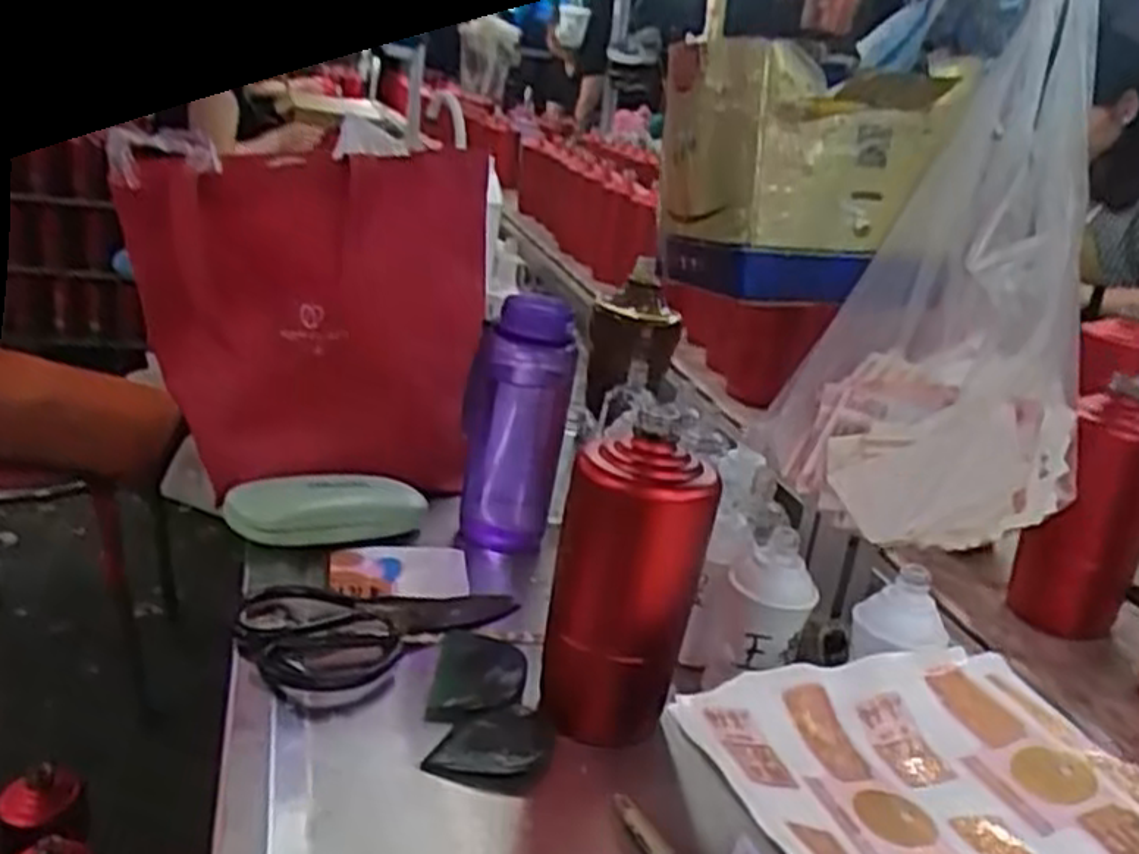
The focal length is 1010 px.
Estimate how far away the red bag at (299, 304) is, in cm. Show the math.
Opposite edges: (115, 210), (486, 210)
Actual size ≈ 30.0 cm
Size in the image = 486 - 115 = 371 px
Distance from the camera = focal length · actual size / size in the image = 1010 · 30.0 / 371 = 81.7 cm
